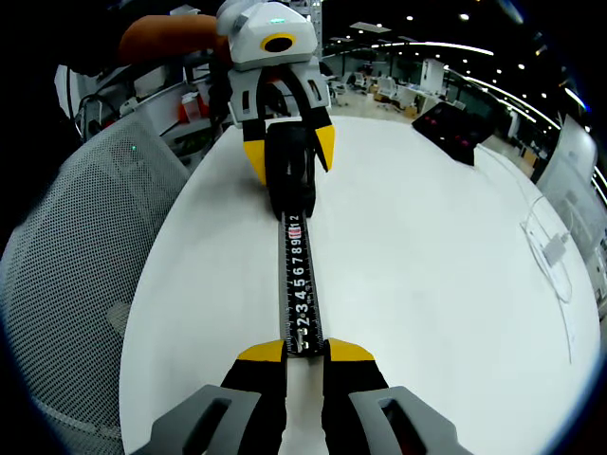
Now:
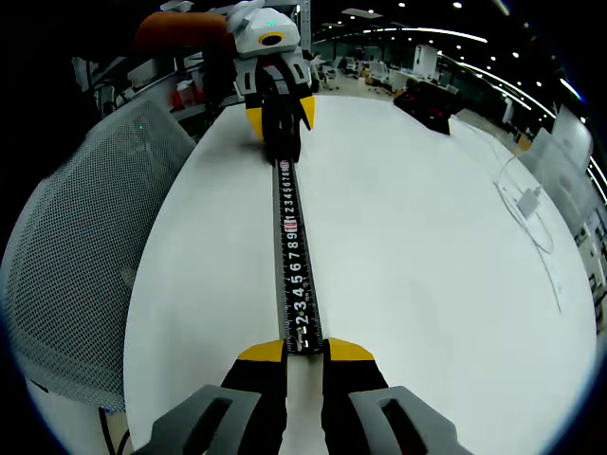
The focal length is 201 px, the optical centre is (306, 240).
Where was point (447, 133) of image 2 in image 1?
[471, 164]
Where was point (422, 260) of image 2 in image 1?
[454, 355]
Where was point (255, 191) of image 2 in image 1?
[256, 260]
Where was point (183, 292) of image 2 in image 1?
[175, 389]
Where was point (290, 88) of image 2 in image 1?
[303, 113]
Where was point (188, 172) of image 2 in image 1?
[177, 215]
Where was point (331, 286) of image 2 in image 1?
hidden
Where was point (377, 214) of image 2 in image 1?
[409, 299]
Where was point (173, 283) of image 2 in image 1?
[162, 375]
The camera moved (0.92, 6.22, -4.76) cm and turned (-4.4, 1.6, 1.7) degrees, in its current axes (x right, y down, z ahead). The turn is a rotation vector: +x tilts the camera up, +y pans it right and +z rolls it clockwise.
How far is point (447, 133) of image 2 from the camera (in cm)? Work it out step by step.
Same point in image 1: (471, 164)
Lens distortion: too large to triangulate
Depth ~ 37.0 cm
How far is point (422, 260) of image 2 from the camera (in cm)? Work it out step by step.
Same point in image 1: (454, 355)
Lens distortion: too large to triangulate
Depth ~ 16.8 cm
